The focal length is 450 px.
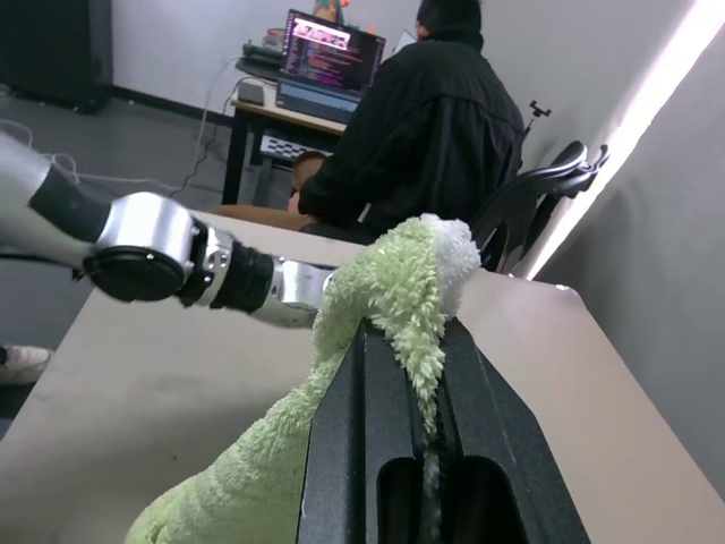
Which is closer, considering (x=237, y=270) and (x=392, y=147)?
(x=237, y=270)

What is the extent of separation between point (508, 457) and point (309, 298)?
1.100ft

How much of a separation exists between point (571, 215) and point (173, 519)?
1239 millimetres

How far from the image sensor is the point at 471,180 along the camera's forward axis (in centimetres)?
102.0

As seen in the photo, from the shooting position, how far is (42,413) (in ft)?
1.271

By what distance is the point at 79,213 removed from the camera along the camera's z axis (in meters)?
0.296

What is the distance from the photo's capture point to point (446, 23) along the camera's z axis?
3.508 ft

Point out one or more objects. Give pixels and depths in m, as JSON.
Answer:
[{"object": "person", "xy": [436, 135], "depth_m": 0.949}, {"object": "terry cloth", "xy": [395, 283], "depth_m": 0.085}]

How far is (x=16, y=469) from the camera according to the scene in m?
0.350

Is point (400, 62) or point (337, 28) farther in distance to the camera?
point (337, 28)

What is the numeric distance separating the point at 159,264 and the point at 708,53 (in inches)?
46.43

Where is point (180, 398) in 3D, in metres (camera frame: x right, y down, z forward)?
(-0.171, 0.119, 0.432)

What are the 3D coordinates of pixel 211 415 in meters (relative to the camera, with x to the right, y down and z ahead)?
(-0.140, 0.133, 0.426)

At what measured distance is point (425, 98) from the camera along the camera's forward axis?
923mm

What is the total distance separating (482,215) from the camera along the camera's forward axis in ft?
2.762

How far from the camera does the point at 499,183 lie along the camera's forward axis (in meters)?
1.061

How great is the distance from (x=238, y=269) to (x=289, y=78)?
1077mm

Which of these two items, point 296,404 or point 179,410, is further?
point 179,410
